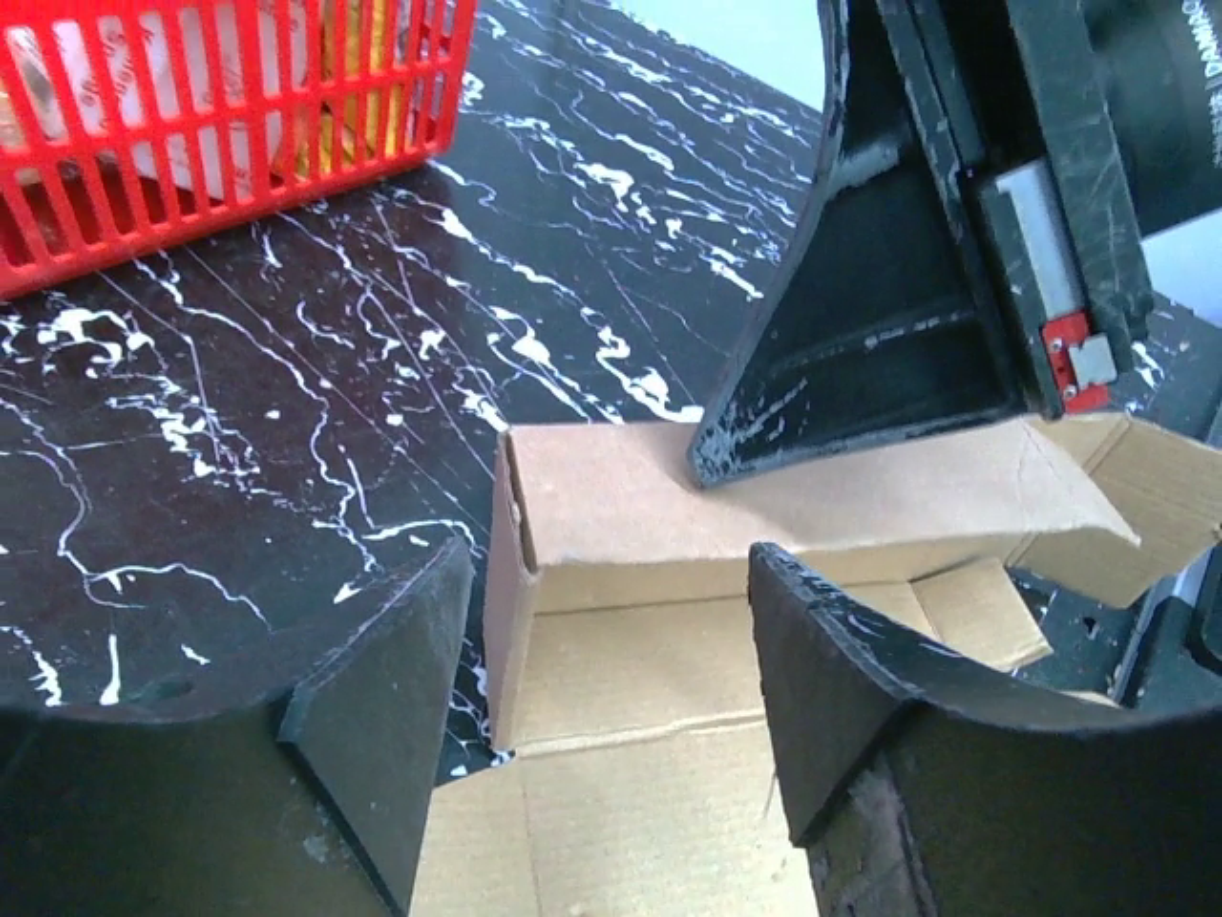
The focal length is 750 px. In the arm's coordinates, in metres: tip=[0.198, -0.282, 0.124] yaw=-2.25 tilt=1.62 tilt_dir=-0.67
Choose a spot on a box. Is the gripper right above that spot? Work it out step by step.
Box: at (634, 803)
Where the gripper would land: (535, 774)
Gap right in the image ≈ 0.032 m
Gap up in the image ≈ -0.006 m
Image right, in the arm's axes = (cos(yaw), sin(yaw)) = (cos(-2.25), sin(-2.25)) = (-0.628, -0.778)
Image up, in the arm's axes = (-sin(yaw), cos(yaw)) = (0.778, -0.628)
Move = gap right · image right + gap up · image up = 0.032 · (-0.628, -0.778) + (-0.006) · (0.778, -0.628) = (-0.025, -0.021) m
New position = tip + move = (0.198, -0.282) + (-0.025, -0.021) = (0.173, -0.303) m
Length of the move = √((-0.025)² + (-0.021)²) = 0.033 m
Lined up (within 0.02 m)? 0.033 ≥ 0.02, so no
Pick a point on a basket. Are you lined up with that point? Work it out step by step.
Basket: at (249, 109)
Where the gripper would land: (535, 774)
Gap right in the image ≈ -0.158 m
Gap up in the image ≈ 0.256 m
Image right, in the arm's axes = (cos(yaw), sin(yaw)) = (cos(-2.25), sin(-2.25)) = (-0.628, -0.778)
Image up, in the arm's axes = (-sin(yaw), cos(yaw)) = (0.778, -0.628)
Move = gap right · image right + gap up · image up = -0.158 · (-0.628, -0.778) + 0.256 · (0.778, -0.628) = (0.298, -0.038) m
New position = tip + move = (0.198, -0.282) + (0.298, -0.038) = (0.496, -0.320) m
Length of the move = √(0.298² + (-0.038)²) = 0.300 m
Lined up (within 0.02 m)? 0.300 ≥ 0.02, so no
